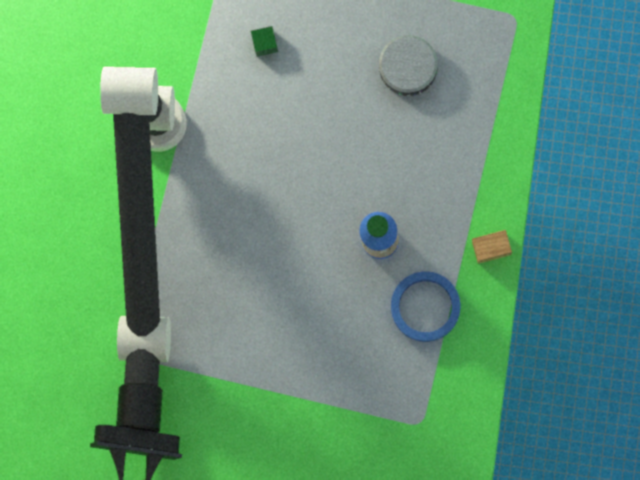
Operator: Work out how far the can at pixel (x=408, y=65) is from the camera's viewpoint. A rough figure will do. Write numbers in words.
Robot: eleven feet
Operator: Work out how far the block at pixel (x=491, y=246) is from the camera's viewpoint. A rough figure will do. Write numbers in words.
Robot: ten feet
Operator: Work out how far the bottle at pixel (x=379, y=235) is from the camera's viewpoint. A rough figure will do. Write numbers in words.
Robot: ten feet
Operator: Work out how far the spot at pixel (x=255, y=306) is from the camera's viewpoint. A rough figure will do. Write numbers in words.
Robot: eleven feet
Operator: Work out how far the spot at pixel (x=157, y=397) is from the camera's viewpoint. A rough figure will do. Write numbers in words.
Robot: ten feet
